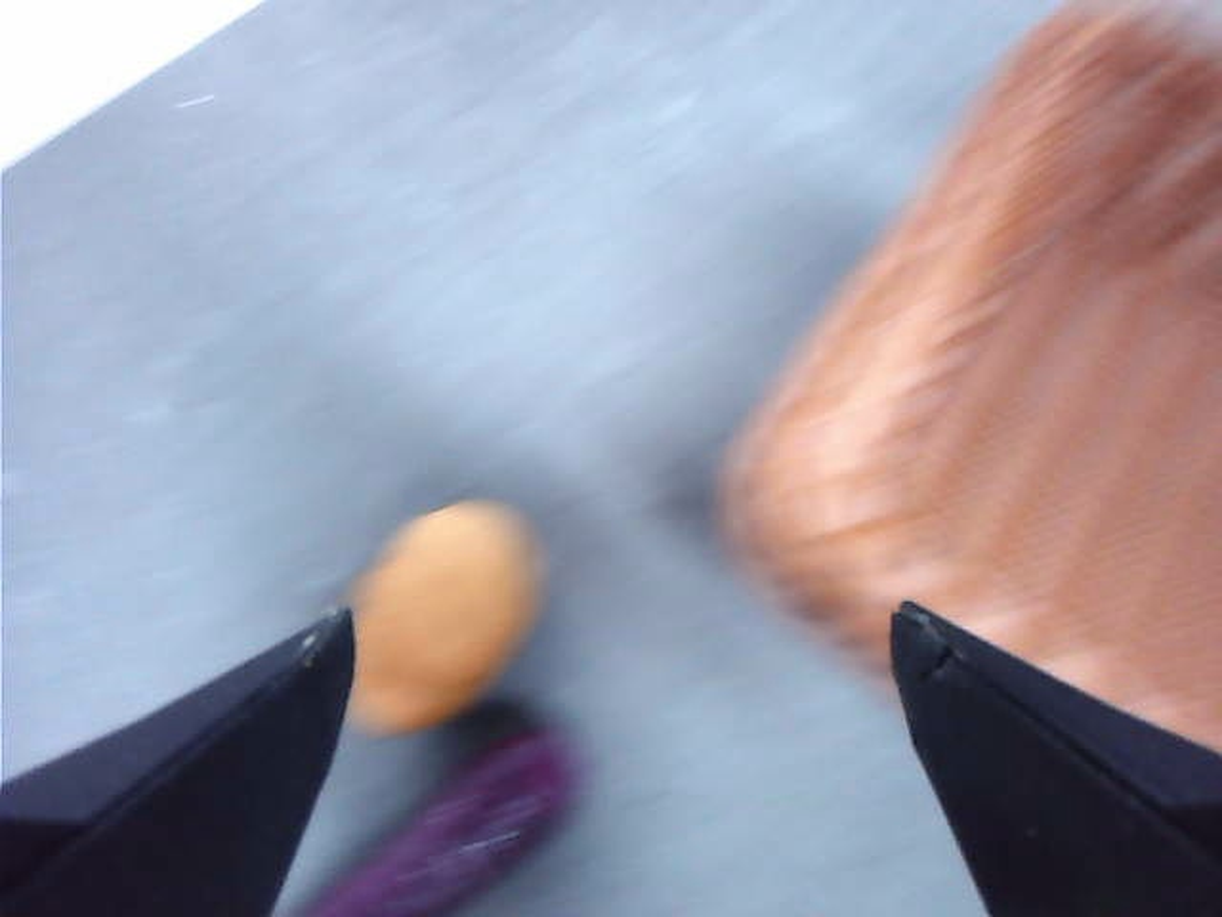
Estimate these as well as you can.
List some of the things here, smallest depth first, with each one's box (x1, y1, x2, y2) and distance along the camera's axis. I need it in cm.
- purple eggplant: [307, 730, 577, 917]; 31.2 cm
- orange oval object: [351, 502, 540, 734]; 33.2 cm

